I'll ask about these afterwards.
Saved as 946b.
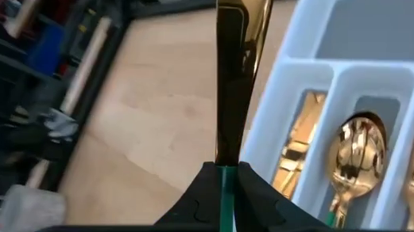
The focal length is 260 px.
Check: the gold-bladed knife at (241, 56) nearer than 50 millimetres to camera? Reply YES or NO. NO.
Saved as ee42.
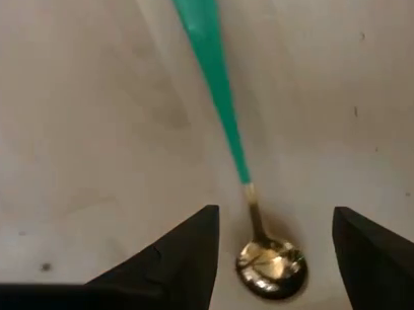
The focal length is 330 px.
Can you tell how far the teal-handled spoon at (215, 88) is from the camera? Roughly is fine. The depth is 136 millimetres.
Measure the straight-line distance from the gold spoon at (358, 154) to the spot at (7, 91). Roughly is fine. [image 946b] About 3247 millimetres, straight-line.
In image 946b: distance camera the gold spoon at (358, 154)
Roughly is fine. The gold spoon at (358, 154) sits about 208 millimetres away.
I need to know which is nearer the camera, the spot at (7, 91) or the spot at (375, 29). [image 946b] The spot at (375, 29) is nearer the lens.
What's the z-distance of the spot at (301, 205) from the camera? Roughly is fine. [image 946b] Somewhere near 224 millimetres.
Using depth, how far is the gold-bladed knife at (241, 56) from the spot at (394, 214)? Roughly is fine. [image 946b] They're about 190 millimetres apart.
